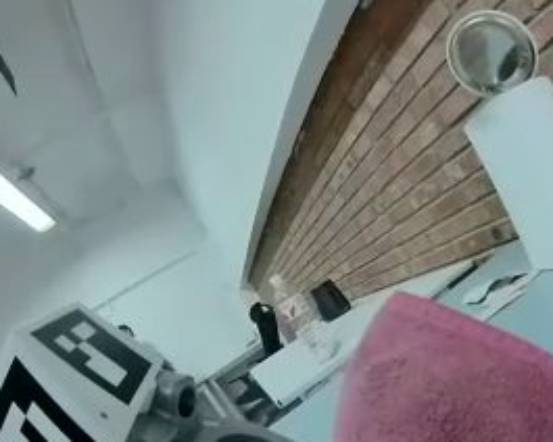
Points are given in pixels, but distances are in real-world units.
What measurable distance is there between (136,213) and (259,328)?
2516 mm

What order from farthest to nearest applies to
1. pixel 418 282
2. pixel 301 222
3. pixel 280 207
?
pixel 280 207
pixel 301 222
pixel 418 282

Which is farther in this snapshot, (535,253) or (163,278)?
(163,278)

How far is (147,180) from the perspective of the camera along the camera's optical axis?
421.0cm

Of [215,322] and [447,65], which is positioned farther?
[215,322]

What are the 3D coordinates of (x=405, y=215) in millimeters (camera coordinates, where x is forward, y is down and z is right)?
(912, -29, 380)

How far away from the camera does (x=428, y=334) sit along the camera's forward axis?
0.274ft

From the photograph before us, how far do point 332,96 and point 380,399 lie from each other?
106.5 cm

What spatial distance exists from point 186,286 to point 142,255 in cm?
70.1

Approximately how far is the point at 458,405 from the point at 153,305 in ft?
13.64

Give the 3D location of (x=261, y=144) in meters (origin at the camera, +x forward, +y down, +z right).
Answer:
(1.335, -0.303, -0.062)

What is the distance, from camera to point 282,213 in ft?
6.14

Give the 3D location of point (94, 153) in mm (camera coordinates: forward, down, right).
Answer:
(3269, -741, -1819)

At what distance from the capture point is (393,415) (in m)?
0.07

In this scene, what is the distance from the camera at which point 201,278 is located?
12.984 feet

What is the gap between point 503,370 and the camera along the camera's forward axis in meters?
0.06

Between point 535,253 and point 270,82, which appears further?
point 270,82

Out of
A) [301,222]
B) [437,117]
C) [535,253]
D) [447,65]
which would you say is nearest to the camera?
[535,253]

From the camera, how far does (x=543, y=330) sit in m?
0.18

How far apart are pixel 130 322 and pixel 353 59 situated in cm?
380.3

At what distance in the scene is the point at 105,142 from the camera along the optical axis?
3.23m

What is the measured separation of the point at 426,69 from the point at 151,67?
263.4cm

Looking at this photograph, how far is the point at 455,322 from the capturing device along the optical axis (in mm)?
83
